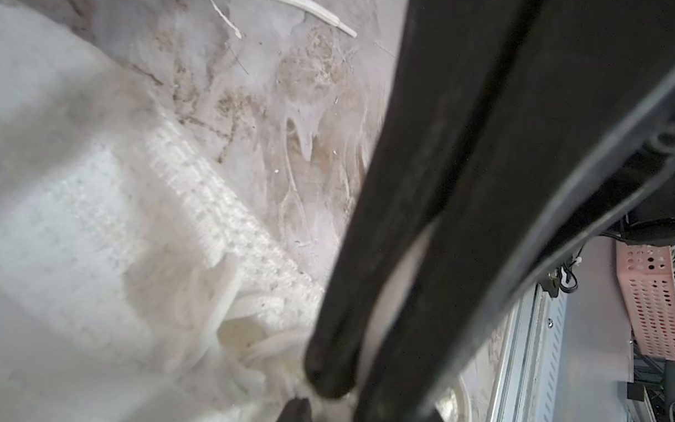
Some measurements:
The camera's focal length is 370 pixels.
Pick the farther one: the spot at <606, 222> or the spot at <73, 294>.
The spot at <73, 294>.
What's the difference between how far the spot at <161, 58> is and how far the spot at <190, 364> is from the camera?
~49 mm.
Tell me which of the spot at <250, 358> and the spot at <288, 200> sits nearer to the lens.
The spot at <250, 358>.
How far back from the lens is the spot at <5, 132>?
~86 mm.
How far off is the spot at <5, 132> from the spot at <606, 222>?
~123 mm.
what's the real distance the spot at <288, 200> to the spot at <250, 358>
~86 mm.
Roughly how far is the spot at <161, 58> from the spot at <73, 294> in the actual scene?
~89 mm.
